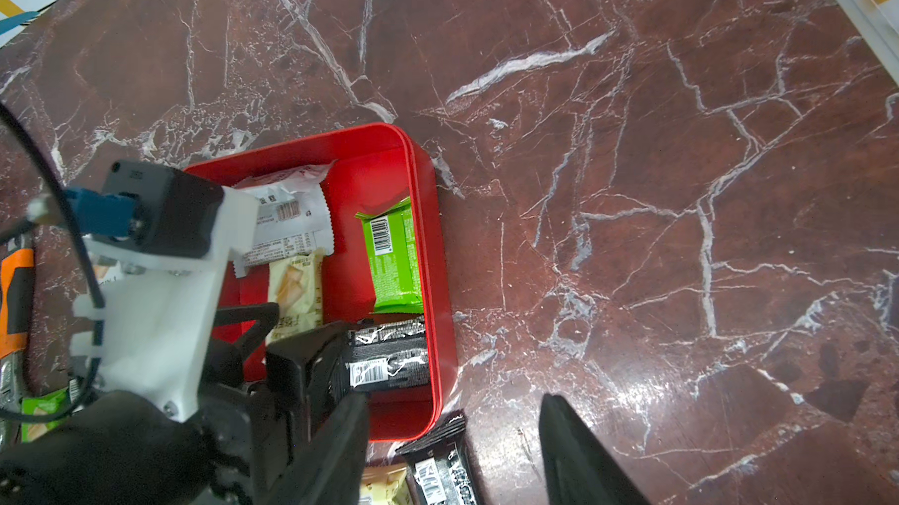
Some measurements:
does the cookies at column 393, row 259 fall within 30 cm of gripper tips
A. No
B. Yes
B.
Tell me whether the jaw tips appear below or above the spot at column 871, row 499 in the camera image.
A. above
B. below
A.
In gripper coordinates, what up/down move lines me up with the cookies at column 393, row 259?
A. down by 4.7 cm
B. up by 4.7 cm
A.
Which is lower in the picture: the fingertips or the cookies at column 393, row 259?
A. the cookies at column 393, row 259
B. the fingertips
B.
